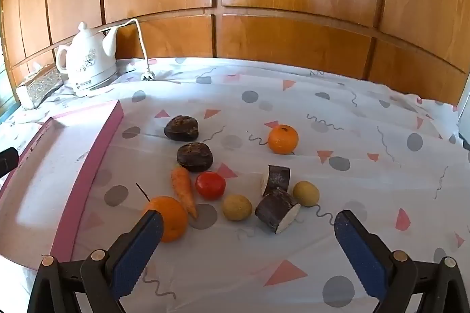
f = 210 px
width of the fruit at (284, 137), in centimeters? Tell me briefly. It measures about 3.8 cm.
closest to cam between the tomato and the fruit at (284, 137)? Tell me briefly. The closer one is the tomato.
Find the distance between the carrot and the camera. (in centimeters) Tell me briefly. It's 20.0 cm away.
